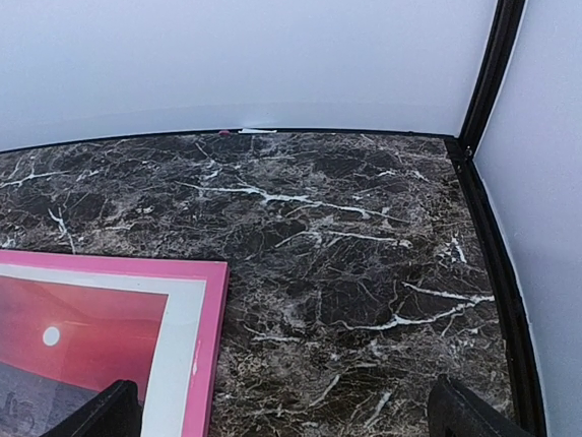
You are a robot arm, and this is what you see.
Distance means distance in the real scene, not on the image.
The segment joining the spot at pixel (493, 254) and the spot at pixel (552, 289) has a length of 3.8 in.
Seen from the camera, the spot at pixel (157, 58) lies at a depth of 19.2 in.
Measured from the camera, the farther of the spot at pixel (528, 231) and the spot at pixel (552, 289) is the spot at pixel (528, 231).
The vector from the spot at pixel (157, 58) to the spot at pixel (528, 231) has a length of 23.8 in.
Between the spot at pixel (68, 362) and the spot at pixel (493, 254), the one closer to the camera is the spot at pixel (68, 362).
